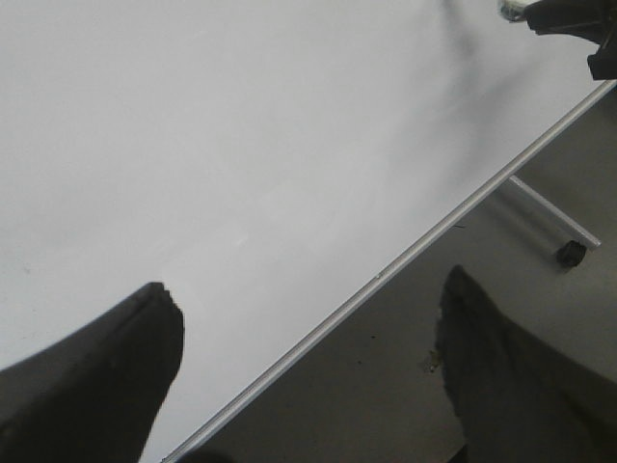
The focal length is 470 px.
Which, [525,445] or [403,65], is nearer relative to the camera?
[525,445]

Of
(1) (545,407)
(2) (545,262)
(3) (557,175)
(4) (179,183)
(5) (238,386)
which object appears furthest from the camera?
(3) (557,175)

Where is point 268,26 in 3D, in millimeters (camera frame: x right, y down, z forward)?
(-30, -133, 344)

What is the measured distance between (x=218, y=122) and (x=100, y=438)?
283 mm

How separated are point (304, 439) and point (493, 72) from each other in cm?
90.0

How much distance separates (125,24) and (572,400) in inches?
12.08

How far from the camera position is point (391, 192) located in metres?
0.47

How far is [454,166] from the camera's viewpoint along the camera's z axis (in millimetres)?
506

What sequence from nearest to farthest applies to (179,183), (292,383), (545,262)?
(179,183), (292,383), (545,262)

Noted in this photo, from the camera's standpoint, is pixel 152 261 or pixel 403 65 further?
pixel 403 65

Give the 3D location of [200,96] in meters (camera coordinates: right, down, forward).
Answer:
(-0.077, -0.080, 0.334)

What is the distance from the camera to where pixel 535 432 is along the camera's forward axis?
0.07 m

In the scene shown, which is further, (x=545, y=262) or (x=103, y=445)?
(x=545, y=262)

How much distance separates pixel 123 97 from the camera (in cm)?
30.8

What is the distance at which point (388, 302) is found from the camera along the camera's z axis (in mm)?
1211

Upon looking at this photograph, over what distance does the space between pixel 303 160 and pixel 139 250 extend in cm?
14.8

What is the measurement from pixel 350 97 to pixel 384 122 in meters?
0.05

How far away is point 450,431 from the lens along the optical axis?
105.9cm

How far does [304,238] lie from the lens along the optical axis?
16.83 inches

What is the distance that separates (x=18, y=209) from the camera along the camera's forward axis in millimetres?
295

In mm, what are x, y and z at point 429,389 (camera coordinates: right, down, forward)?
(279, 416, 1106)

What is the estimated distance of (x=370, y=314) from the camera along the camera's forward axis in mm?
1199

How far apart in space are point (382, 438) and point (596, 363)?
0.53 metres
